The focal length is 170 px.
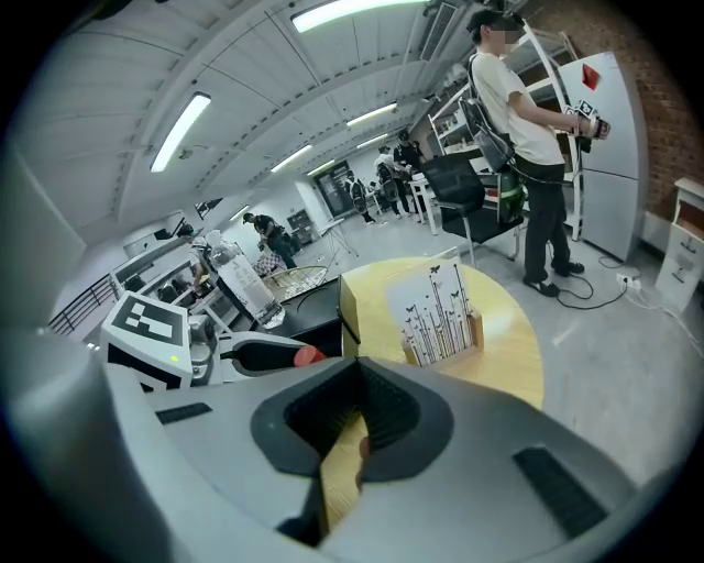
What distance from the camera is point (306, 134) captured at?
22.576ft

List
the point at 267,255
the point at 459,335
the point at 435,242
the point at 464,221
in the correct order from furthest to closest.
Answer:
the point at 267,255 → the point at 435,242 → the point at 464,221 → the point at 459,335

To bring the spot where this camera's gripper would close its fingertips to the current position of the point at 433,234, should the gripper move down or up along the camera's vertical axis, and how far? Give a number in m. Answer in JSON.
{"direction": "up", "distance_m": 1.255}

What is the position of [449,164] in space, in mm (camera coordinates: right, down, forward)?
(1604, -1811, 2171)

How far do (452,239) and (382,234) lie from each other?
3.221 meters

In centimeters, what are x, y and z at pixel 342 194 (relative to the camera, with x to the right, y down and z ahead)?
(-44.5, -481.3, 920.3)

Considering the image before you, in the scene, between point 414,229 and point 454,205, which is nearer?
point 454,205

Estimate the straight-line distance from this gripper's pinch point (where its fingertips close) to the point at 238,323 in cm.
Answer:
709.8

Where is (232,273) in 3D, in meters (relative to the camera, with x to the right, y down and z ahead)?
(-0.430, -0.010, 0.537)

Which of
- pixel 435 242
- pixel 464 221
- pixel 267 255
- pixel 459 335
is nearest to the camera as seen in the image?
pixel 459 335

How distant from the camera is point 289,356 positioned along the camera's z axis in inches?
13.03

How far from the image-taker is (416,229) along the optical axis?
18.247 feet

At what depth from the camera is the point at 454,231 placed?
218.1cm

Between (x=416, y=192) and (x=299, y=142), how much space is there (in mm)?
7082

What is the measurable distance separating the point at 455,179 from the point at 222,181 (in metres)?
10.326

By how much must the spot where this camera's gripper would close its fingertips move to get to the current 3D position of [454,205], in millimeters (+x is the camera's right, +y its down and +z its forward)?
(1316, -943, 1692)

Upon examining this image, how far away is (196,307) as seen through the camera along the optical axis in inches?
158.61

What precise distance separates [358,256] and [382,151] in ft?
16.452

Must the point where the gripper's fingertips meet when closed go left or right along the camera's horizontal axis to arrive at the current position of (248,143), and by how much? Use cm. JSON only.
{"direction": "left", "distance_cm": 395.7}

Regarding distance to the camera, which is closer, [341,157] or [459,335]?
[459,335]

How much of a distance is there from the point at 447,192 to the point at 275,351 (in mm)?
2894

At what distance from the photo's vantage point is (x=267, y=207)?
9.442 metres

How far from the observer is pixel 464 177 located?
7.080 ft

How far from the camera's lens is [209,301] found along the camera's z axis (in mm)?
4164

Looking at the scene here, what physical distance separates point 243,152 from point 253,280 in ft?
25.705

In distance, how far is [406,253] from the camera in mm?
4395
